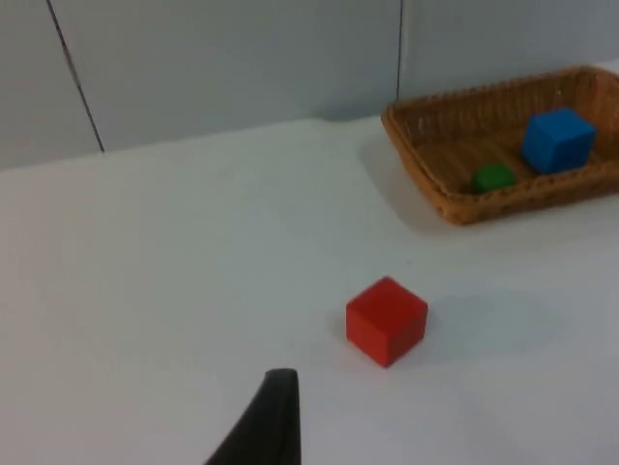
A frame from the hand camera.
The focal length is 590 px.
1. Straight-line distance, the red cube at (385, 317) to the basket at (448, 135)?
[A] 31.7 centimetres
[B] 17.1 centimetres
[A] 31.7 centimetres
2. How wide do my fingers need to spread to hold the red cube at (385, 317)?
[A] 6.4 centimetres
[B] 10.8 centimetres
[A] 6.4 centimetres
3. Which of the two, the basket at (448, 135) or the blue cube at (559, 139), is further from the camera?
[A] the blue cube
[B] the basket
[B] the basket
